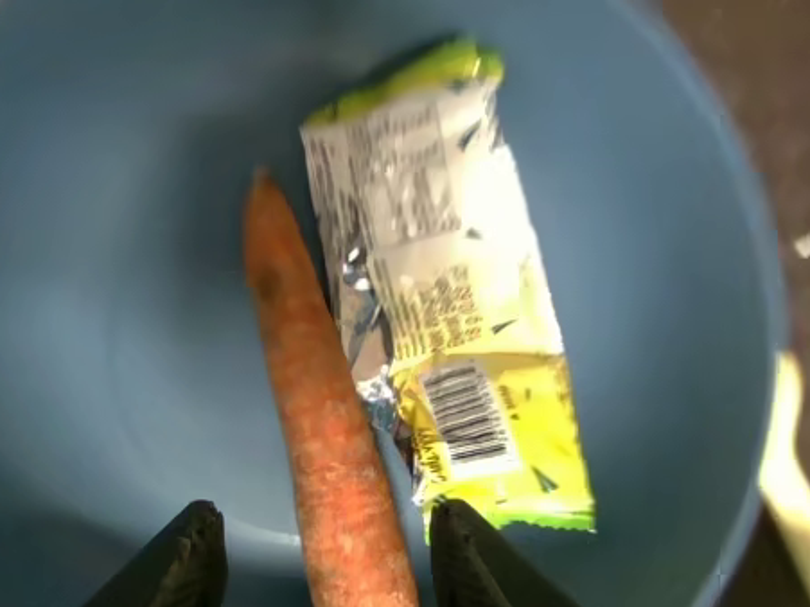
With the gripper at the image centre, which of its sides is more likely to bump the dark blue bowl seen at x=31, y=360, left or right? left
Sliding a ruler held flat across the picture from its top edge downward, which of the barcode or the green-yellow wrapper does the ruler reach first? the green-yellow wrapper
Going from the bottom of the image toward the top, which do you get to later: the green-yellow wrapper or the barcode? the green-yellow wrapper
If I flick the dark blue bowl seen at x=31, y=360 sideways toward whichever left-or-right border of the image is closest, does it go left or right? left
